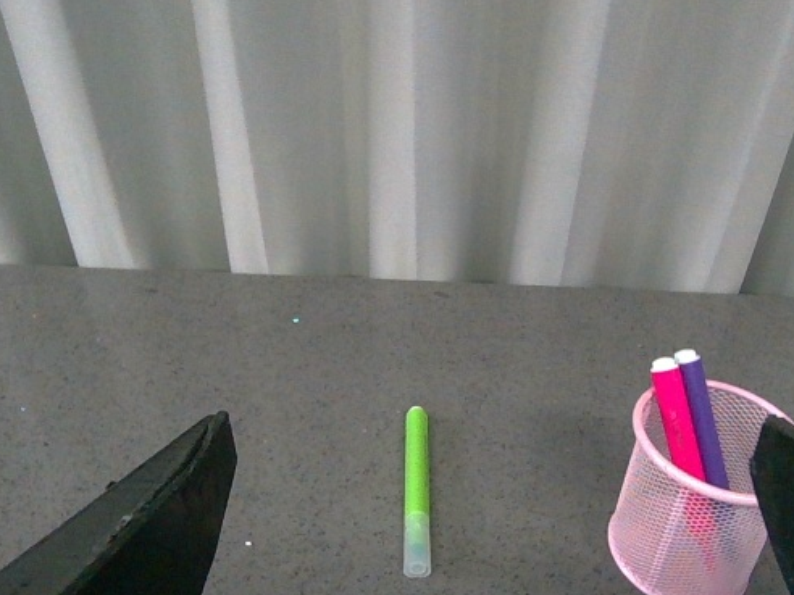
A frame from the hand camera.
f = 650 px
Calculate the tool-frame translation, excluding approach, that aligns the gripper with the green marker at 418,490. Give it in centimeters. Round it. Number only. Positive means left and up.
[2, -24]
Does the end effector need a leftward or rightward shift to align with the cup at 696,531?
right
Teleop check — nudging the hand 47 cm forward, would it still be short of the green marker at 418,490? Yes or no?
no
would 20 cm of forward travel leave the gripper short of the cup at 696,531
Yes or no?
no
